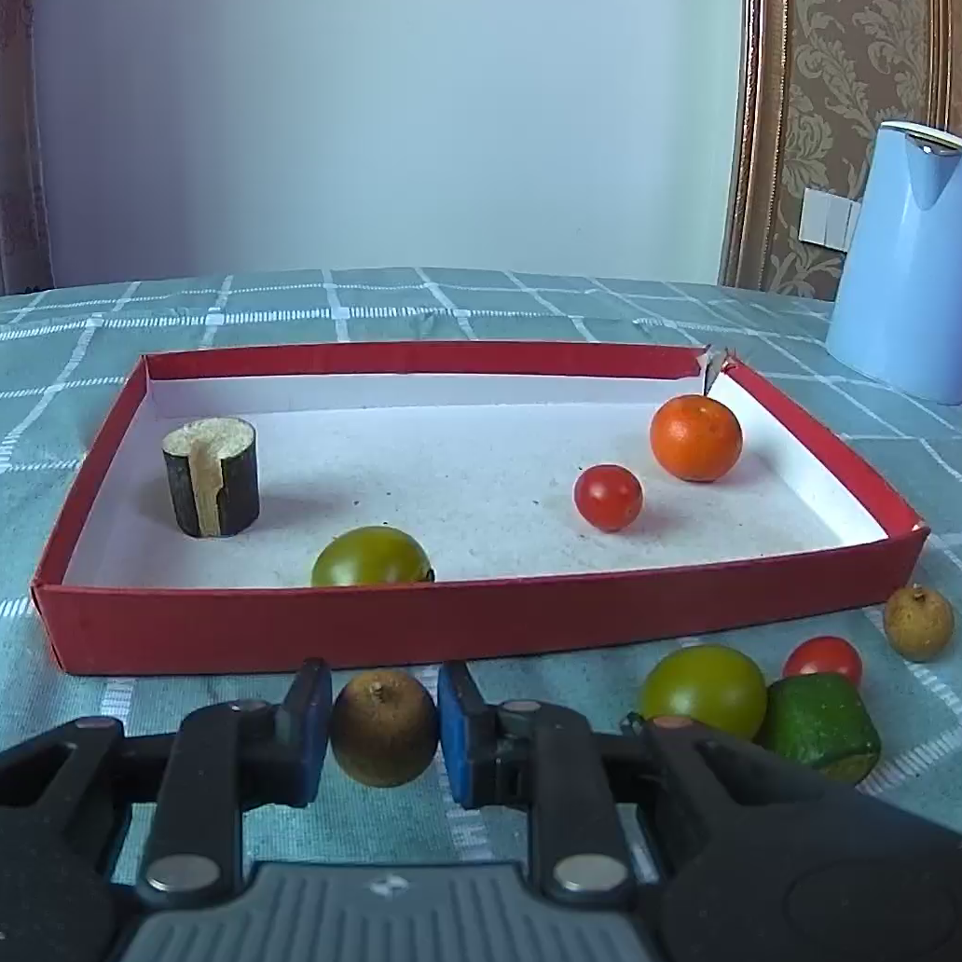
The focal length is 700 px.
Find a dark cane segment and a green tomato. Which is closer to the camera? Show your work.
Dark cane segment: at (213, 476), depth ≈ 23.5 cm
Green tomato: at (372, 557), depth ≈ 19.4 cm
Depths: 19.4 < 23.5
Closer: green tomato
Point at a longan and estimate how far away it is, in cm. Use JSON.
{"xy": [919, 623], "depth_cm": 19.2}
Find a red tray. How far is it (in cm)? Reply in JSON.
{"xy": [483, 615], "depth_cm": 18.9}
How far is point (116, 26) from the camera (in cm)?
93.8
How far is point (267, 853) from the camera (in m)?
0.144
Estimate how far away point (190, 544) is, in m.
0.245
